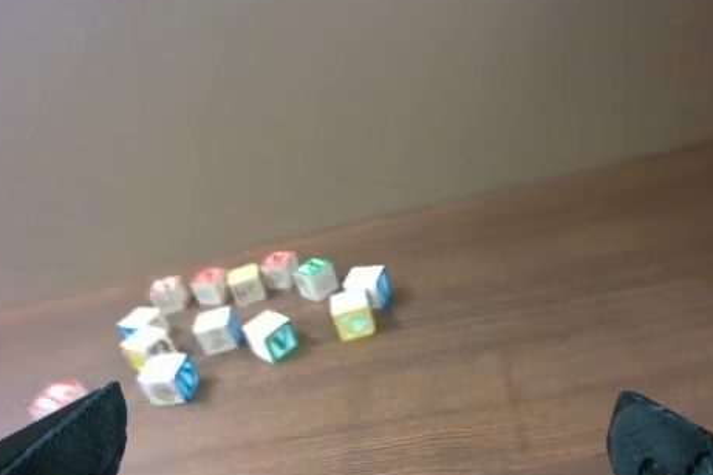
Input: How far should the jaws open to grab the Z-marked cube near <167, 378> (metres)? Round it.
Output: 0.05 m
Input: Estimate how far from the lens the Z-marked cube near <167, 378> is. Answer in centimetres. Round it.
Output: 40 cm
